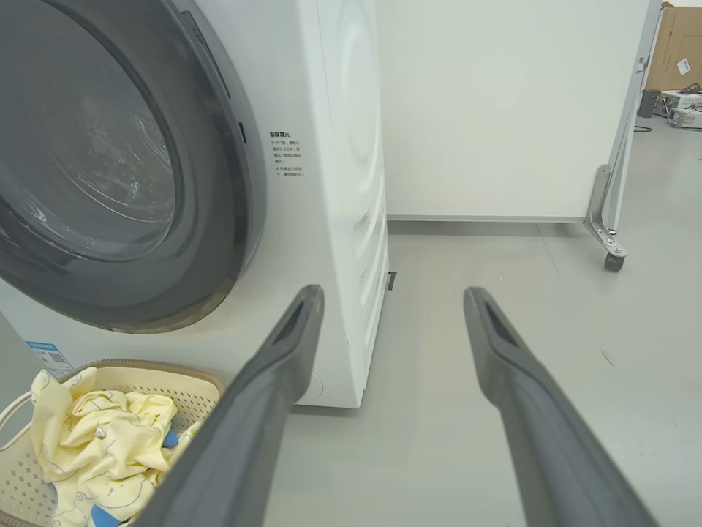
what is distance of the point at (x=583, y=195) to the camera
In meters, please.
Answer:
0.862
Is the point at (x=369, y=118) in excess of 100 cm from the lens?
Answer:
No
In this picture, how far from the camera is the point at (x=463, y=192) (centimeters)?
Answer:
90.0
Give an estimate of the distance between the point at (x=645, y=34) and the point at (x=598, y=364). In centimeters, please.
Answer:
68.9
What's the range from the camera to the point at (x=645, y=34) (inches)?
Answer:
26.8
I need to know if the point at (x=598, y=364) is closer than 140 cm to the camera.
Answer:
Yes
